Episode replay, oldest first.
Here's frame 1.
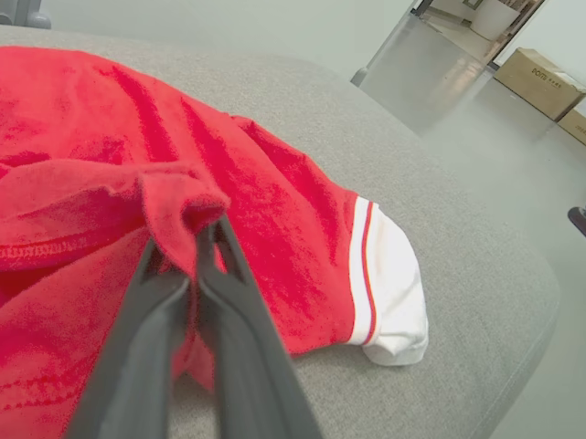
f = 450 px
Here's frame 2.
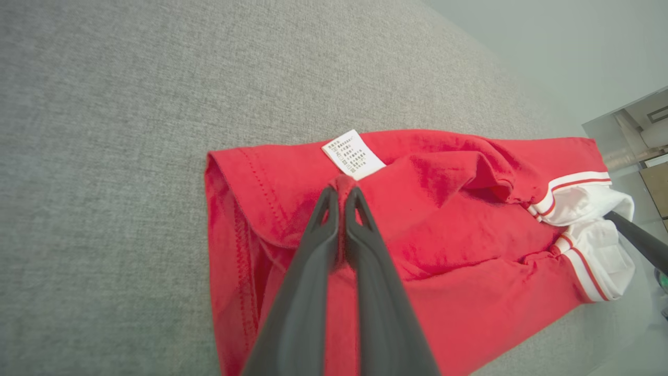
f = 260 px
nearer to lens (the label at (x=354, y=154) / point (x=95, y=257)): point (x=95, y=257)
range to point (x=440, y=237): 17.8 centimetres
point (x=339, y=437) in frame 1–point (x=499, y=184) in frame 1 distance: 189.5 centimetres
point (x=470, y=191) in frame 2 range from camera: 20.7 centimetres
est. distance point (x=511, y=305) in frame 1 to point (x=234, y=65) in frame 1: 37.6 centimetres
